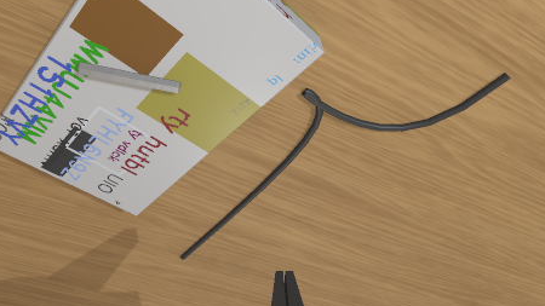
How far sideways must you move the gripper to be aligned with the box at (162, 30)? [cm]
left 4.5
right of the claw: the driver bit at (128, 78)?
No.
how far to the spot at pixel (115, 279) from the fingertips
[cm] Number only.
23.2
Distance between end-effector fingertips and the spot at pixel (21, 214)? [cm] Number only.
21.0
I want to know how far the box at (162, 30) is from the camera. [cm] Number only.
15.2
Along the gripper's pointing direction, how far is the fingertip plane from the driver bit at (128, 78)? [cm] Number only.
7.0
